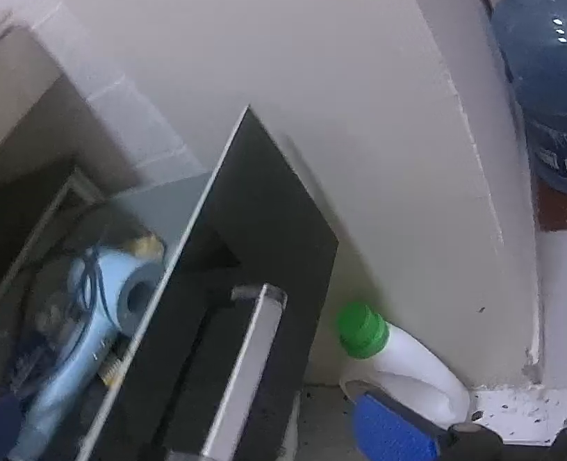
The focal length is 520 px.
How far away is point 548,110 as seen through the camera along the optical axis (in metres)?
0.82

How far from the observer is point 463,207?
0.49m

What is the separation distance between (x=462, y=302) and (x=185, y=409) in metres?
0.40

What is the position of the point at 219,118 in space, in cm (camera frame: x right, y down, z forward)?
(-5.9, -10.7, 48.5)

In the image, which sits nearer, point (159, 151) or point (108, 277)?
point (108, 277)

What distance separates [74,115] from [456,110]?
0.39 m

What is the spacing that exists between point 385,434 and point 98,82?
47.2cm

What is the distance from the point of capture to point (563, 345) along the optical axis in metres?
0.71

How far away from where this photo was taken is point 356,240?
1.866 feet

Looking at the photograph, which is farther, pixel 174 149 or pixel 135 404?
pixel 174 149

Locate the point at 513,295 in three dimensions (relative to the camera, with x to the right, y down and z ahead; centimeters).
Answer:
(27.5, 7.0, 56.6)

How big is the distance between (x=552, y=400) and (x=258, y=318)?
1.831 ft

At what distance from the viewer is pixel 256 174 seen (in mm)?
426

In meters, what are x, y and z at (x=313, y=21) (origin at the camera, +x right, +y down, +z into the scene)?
(0.028, -0.161, 0.380)

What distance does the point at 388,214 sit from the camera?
526 mm

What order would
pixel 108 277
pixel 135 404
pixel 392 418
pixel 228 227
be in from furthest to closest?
pixel 108 277 > pixel 228 227 > pixel 135 404 > pixel 392 418

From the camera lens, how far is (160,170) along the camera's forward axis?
56.8 cm

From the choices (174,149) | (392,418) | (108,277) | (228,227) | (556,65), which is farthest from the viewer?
(556,65)

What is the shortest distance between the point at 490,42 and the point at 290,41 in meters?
0.57

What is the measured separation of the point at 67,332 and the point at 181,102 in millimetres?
258

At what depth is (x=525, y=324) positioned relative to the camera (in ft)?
2.04

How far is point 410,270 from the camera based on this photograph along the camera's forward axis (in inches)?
22.92

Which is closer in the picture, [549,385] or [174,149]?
[174,149]
